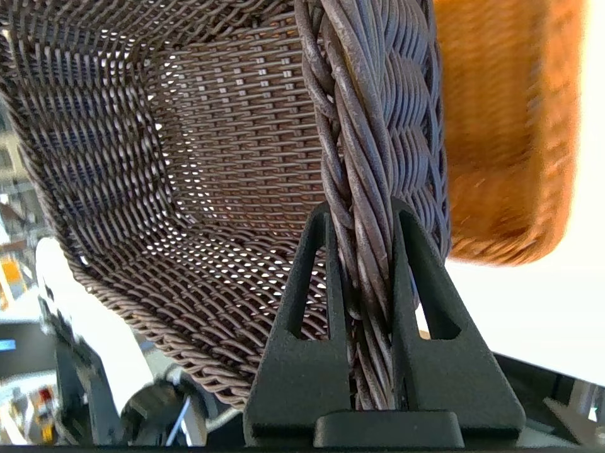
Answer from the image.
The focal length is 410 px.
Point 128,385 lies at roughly 984 mm from the camera.
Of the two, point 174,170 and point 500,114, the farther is point 174,170.
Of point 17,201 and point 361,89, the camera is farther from point 17,201.
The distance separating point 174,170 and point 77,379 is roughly 296 mm.
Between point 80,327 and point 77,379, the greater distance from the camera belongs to point 80,327.
